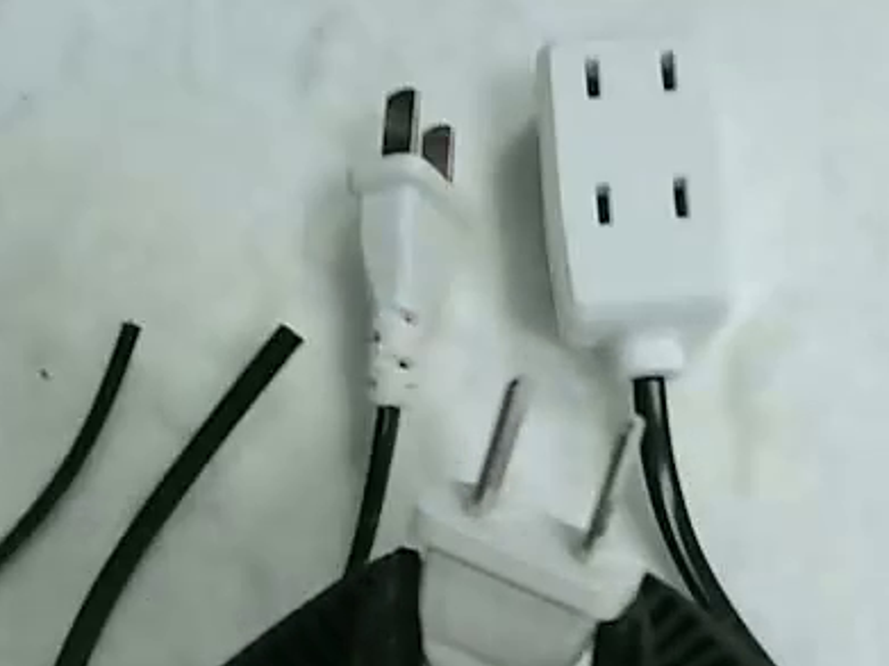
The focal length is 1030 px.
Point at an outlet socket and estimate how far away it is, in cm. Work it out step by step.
Pixel: (630, 201)
Opposite edges: (626, 43), (639, 340)
Size in the image = √((639 - 626)² + (340 - 43)²) = 297 px
True size ≈ 4.7 cm
Distance from the camera = focal length · true size / size in the image = 1030 · 4.7 / 297 = 16.3 cm
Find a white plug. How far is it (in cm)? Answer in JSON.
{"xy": [496, 567], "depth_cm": 12.1}
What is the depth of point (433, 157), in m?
0.173
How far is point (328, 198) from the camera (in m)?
0.187
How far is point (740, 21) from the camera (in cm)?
18.3
